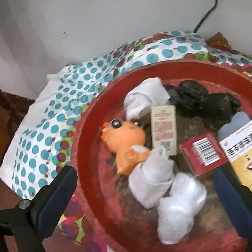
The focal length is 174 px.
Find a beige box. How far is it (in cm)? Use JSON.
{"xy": [163, 129], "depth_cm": 20.9}
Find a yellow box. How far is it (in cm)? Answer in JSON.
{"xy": [249, 156], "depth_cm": 17.0}
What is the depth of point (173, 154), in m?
0.210
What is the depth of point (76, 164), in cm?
19.0
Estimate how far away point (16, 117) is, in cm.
84.8
